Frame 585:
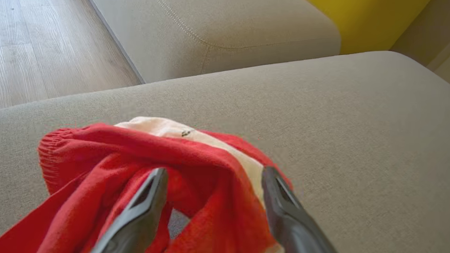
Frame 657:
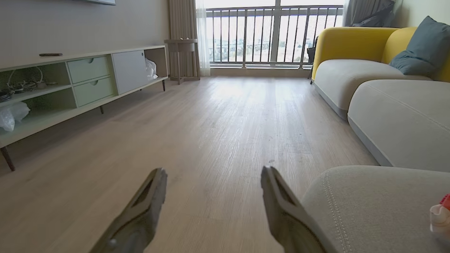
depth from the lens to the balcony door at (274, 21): 3.477 meters.
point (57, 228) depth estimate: 0.787 meters.
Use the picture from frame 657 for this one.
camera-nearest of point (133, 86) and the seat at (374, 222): The seat at (374, 222).
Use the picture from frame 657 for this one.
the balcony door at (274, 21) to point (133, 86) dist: 2.363 meters.
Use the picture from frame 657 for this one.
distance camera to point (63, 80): 1.421 meters.
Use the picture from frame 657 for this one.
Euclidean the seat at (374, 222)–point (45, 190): 1.221 meters.
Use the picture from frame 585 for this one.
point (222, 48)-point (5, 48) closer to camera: Point (222, 48).
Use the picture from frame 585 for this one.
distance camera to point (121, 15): 0.751 meters.
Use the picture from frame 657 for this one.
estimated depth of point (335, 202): 0.413 meters.
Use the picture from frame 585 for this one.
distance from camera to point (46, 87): 0.736 meters.
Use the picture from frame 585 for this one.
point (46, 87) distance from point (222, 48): 0.619 meters.
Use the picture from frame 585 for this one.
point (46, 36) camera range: 0.901 meters.
